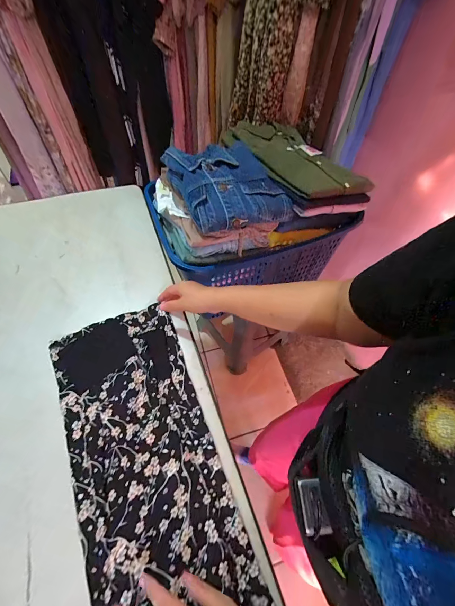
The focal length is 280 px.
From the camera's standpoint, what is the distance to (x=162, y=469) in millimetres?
406

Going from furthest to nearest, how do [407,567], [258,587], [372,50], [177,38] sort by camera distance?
[177,38]
[372,50]
[258,587]
[407,567]

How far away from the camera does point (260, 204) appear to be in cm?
59.1

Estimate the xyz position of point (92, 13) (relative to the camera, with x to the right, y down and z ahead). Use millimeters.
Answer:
(-427, -920, 874)

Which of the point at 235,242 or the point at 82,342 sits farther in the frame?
the point at 235,242

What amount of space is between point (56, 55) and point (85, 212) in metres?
0.77

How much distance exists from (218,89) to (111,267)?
817mm

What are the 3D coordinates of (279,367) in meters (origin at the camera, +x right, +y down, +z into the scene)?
(0.238, 0.293, 1.250)

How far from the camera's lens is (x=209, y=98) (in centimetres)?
102.7

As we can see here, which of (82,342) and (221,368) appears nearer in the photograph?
(82,342)

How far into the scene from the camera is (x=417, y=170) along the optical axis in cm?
91.8

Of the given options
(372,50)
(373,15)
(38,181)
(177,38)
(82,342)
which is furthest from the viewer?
(38,181)

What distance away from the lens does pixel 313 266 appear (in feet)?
2.78

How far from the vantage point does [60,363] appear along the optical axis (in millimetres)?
495

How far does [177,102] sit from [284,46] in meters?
0.54

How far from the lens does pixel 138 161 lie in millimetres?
1296

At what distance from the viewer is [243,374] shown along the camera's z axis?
1235 millimetres

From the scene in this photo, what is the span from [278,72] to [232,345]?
0.95 metres

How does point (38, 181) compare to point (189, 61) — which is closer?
point (189, 61)

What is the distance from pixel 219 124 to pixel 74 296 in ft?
3.04

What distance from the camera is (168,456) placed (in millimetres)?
417

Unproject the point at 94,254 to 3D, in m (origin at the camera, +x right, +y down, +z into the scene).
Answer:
(-0.315, -0.115, 0.651)

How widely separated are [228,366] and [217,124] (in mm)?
1015
